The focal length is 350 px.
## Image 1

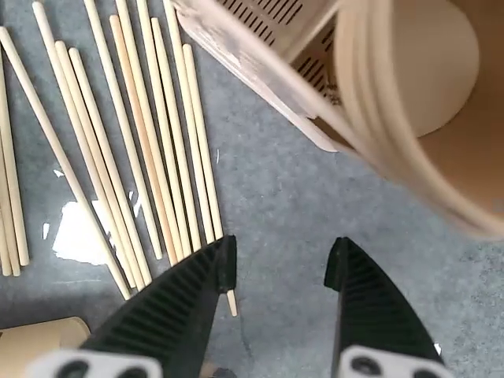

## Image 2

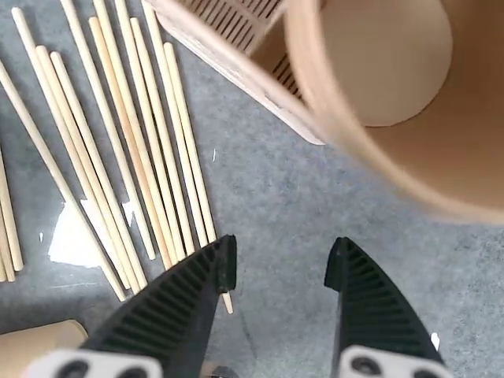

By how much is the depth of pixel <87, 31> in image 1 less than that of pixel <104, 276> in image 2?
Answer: 3.8cm
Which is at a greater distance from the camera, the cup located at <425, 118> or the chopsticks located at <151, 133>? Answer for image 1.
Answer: the chopsticks
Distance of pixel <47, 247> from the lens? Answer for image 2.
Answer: 25.3cm
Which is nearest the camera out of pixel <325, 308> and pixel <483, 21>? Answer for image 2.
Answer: pixel <483, 21>
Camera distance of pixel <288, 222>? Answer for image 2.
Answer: 25.8cm
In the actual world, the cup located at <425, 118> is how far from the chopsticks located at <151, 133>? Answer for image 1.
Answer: 16.9cm
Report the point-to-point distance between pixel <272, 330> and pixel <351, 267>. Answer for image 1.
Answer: 18.7cm
